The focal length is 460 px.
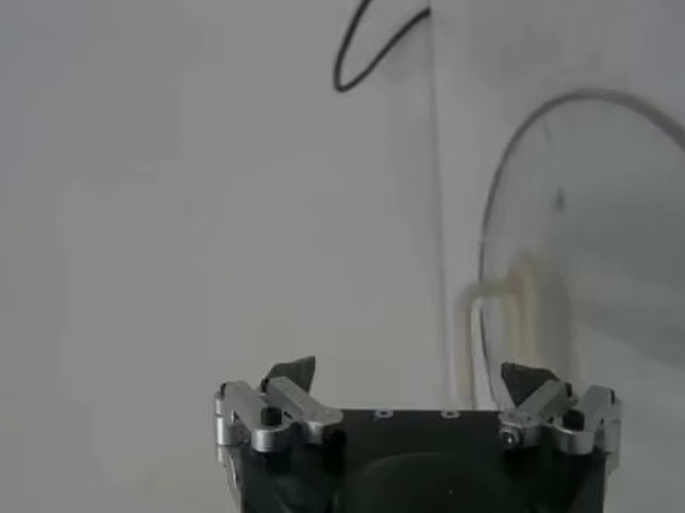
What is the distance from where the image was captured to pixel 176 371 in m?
0.507

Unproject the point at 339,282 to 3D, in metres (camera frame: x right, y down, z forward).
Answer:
(-0.002, 0.028, 0.510)

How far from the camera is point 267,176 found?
493mm

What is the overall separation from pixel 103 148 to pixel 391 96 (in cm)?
29.7

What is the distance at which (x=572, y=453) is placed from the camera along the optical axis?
138mm

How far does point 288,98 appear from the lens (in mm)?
486

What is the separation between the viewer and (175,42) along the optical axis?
0.474 m

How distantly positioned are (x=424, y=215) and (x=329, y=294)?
13.8cm

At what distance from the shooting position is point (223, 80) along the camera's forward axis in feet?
1.576

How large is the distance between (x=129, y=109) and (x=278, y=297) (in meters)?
0.241

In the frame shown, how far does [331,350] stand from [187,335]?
154 mm

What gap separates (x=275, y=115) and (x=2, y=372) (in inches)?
15.01

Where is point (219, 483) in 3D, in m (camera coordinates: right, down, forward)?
(-0.137, 0.254, 0.525)

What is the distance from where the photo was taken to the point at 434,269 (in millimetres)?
523

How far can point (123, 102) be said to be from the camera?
47.6cm

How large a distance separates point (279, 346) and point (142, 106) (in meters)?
0.284

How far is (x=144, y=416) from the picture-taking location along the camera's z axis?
50.9 cm

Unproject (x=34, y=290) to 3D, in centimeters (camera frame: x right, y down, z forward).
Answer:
(-30.8, 3.4, 48.7)
